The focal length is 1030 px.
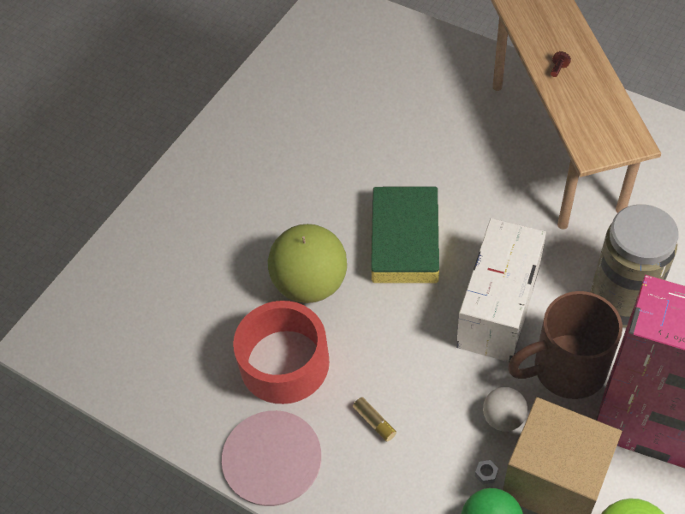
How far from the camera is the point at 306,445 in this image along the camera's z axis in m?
1.01

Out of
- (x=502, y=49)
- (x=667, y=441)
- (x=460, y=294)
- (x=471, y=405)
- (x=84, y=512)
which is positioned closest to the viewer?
(x=667, y=441)

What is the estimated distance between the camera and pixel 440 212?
116.3 centimetres

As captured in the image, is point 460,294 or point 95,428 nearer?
point 460,294

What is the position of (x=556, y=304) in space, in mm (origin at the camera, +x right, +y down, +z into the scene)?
(207, 46, 997)

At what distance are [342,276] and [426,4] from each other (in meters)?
1.30

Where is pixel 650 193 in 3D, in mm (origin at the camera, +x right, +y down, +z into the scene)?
(347, -72, 1162)

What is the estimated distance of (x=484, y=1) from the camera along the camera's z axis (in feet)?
7.30

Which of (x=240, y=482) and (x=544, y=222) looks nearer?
(x=240, y=482)

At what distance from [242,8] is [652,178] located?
1.31 metres

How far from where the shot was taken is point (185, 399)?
3.451 ft

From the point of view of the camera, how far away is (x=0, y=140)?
6.836 feet

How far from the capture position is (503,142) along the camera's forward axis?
1.21 m

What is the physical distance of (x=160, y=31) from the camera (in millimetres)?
2231

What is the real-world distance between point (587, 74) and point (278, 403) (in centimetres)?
47.4

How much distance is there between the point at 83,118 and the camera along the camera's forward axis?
210.3 centimetres

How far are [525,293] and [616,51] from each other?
125.9 centimetres

